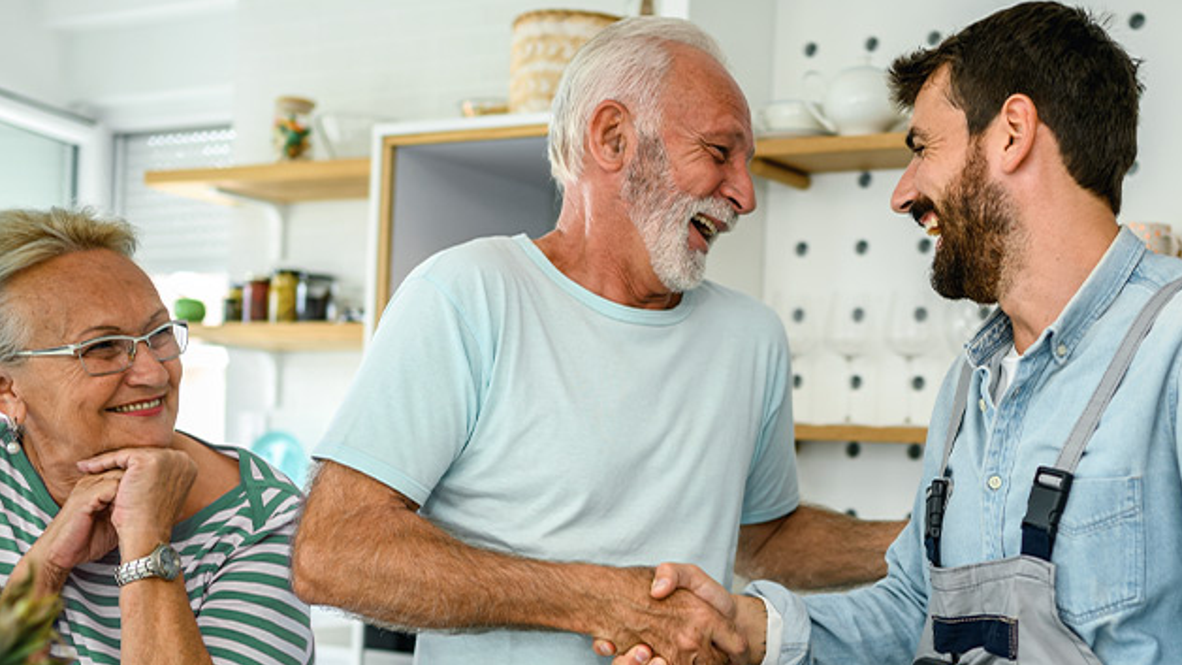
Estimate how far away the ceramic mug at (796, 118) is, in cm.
304.5
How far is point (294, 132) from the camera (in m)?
4.195
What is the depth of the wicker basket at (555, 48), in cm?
333.4
